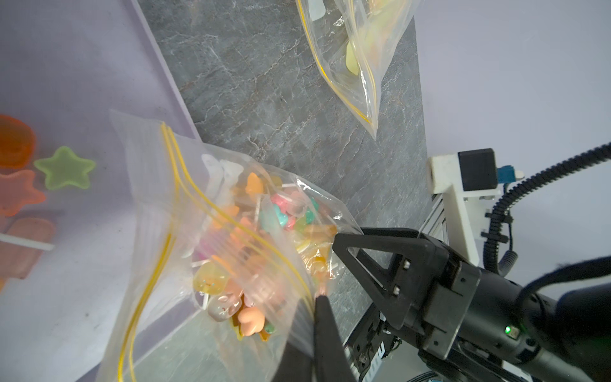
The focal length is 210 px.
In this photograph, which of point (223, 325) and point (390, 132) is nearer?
point (223, 325)

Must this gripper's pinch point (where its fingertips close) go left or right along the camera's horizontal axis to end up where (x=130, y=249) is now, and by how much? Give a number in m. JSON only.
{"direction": "left", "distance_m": 0.108}

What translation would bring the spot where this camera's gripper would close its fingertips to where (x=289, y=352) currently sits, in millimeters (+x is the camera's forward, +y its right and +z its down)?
(-30, -6, -4)

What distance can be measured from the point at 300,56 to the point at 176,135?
13.6 cm

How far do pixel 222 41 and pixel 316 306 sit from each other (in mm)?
178

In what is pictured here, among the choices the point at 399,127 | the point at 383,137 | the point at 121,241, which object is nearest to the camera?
the point at 121,241

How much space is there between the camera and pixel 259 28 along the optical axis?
17.9cm

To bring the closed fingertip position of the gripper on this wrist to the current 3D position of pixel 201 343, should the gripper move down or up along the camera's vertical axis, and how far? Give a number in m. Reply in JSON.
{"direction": "down", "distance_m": 0.060}

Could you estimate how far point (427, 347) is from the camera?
133 millimetres

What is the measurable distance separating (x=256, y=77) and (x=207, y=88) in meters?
0.043

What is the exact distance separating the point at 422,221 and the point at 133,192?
0.468m

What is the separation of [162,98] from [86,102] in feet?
0.115

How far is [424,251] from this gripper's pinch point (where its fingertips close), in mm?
90

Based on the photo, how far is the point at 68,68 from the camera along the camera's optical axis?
4.28 inches

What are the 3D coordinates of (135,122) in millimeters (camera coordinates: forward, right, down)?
(127, -102, -37)

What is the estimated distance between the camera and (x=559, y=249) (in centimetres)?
42.2

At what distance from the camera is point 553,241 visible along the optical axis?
421 mm

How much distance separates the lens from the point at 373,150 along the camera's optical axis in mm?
303

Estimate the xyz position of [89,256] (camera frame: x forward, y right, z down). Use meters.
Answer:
(0.119, -0.121, 0.036)

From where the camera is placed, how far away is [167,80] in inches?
5.24

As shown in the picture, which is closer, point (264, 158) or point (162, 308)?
point (162, 308)

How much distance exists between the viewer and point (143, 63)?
128 millimetres

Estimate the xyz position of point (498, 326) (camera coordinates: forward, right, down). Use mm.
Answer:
(137, 122, 83)

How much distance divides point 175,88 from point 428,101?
44.1 cm

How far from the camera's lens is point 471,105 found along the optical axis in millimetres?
387

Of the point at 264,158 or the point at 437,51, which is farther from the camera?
the point at 437,51

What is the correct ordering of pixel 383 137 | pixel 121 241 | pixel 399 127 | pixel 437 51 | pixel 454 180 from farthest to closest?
1. pixel 437 51
2. pixel 399 127
3. pixel 383 137
4. pixel 454 180
5. pixel 121 241
